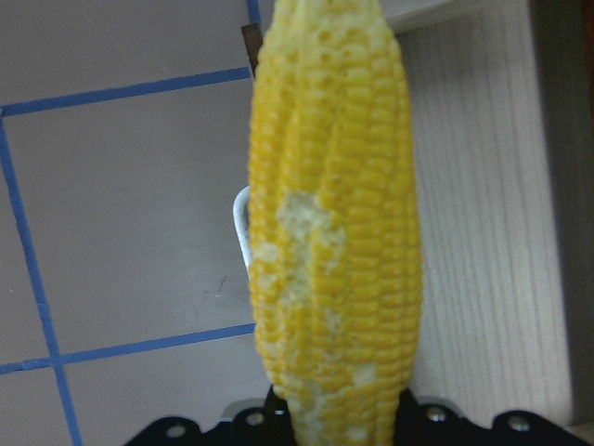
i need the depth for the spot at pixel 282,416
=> 0.114 m
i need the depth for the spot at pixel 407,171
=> 0.109 m
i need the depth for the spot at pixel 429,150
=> 0.286 m
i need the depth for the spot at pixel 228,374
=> 0.435 m
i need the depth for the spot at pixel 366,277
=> 0.107 m
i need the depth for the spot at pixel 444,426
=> 0.105 m
